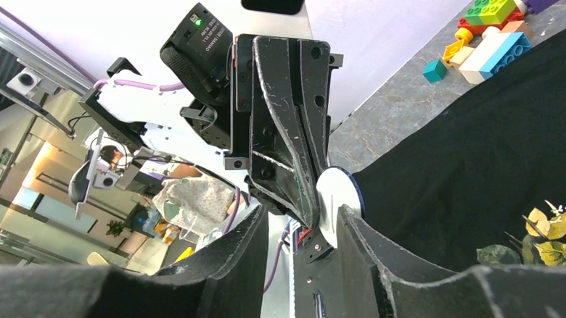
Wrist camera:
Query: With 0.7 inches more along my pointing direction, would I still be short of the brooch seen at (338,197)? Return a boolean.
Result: False
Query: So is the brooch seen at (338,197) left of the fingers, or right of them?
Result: Right
